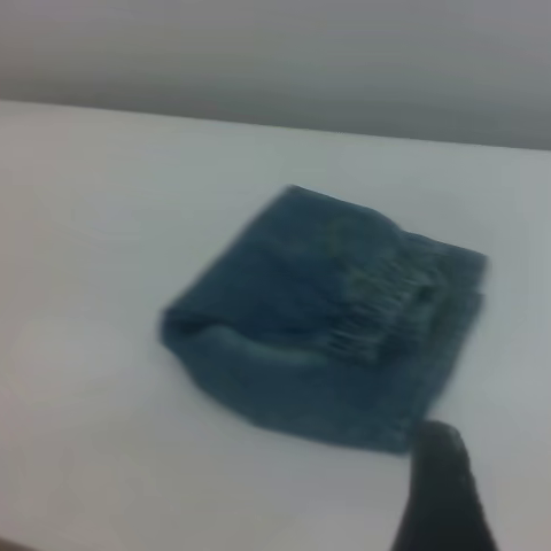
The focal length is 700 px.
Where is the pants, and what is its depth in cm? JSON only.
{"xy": [317, 323], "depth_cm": 61.5}
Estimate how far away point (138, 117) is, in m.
0.957
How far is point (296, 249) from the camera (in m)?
0.655
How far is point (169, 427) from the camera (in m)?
0.607
